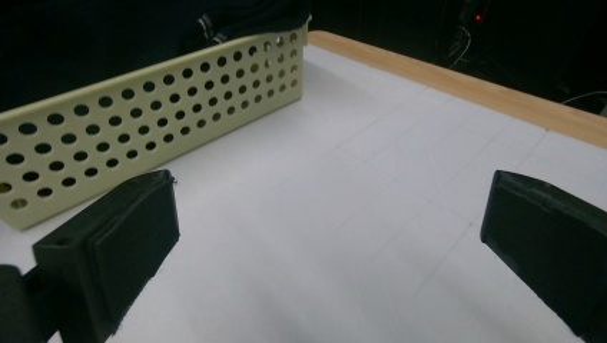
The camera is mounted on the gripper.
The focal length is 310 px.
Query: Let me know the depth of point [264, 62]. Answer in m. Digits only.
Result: 0.28
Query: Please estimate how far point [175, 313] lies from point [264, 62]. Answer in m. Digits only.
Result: 0.21
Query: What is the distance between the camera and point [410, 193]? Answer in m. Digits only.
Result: 0.23
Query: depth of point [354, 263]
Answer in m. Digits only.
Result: 0.19
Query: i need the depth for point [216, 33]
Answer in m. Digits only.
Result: 0.25
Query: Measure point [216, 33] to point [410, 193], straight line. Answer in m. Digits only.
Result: 0.20
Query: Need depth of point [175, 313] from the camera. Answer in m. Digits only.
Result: 0.17
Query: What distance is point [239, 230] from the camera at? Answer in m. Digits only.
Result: 0.21
